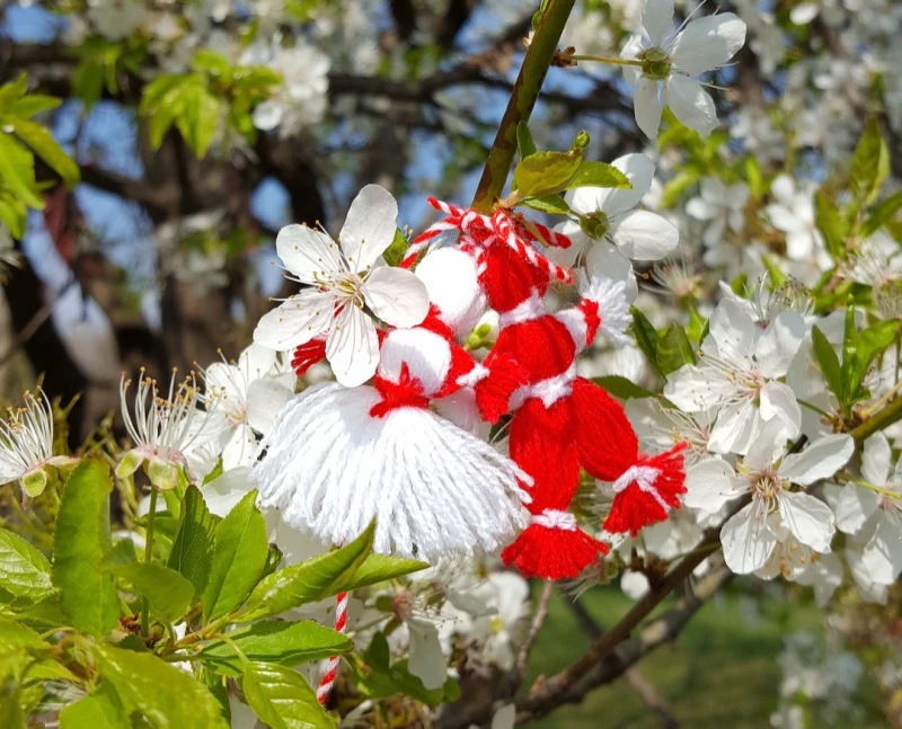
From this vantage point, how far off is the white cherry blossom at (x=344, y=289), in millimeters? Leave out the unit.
198
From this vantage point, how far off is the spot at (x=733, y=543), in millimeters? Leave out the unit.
222
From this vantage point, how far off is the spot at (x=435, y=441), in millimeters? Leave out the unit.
188
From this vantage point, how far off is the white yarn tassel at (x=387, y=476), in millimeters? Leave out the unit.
184
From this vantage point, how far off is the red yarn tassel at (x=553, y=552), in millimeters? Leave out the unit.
194
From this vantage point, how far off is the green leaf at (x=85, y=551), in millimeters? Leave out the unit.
176
